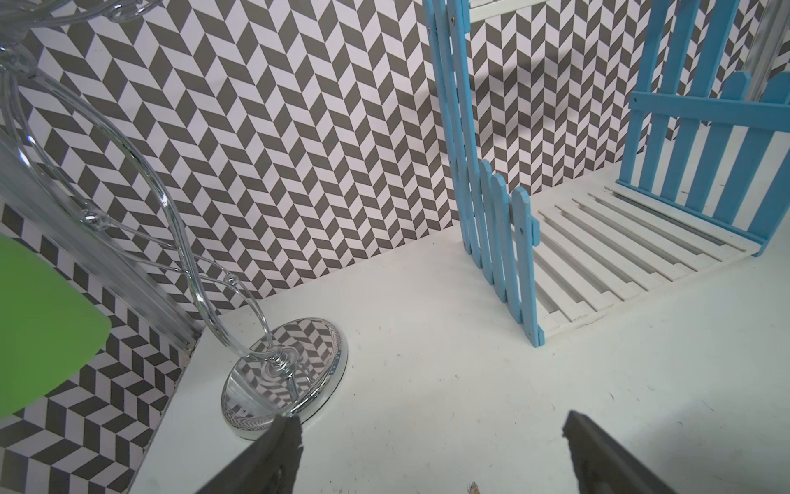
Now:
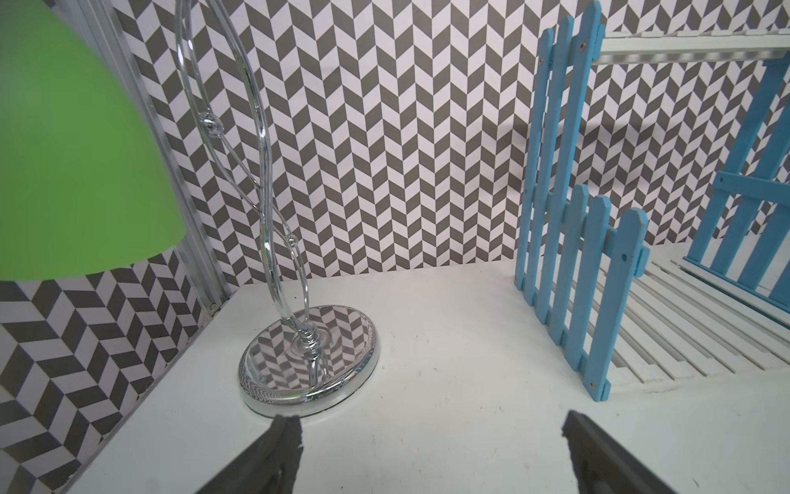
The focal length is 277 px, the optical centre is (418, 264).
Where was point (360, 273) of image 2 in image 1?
[321, 275]
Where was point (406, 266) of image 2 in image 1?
[364, 256]
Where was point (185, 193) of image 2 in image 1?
[117, 250]
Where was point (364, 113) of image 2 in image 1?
[272, 119]
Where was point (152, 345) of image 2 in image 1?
[139, 401]
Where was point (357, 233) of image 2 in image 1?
[305, 239]
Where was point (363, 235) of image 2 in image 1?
[312, 239]
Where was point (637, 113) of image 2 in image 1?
[551, 43]
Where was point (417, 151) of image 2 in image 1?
[339, 143]
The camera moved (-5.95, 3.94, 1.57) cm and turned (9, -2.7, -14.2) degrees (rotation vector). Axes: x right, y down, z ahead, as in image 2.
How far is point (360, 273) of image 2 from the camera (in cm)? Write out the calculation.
Match in image 1: (321, 275)
Lens distortion: small
Corrected for the turn = (321, 275) rotated by (-9, 2.7, 14.2) degrees = (329, 296)
Parallax in x = 329 - 360 = -31 px
Pixels from centre = 329 - 418 = -89 px
Depth = (focal length * move right - pixels from centre * move ahead) / parallax = (277 * (-5.95) - (-89) * 1.57) / (-31) = (-1648.15 - (-139.73)) / (-31) = -1508.42 / (-31) = 48.7 cm
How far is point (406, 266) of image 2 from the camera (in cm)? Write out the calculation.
Match in image 1: (364, 256)
Lens distortion: small
Corrected for the turn = (364, 256) rotated by (-9, 2.7, 14.2) degrees = (375, 288)
Parallax in x = 375 - 406 = -31 px
Pixels from centre = 375 - 418 = -43 px
Depth = (focal length * move right - pixels from centre * move ahead) / parallax = (277 * (-5.95) - (-43) * 1.57) / (-31) = (-1648.15 - (-67.51)) / (-31) = -1580.64 / (-31) = 51.0 cm
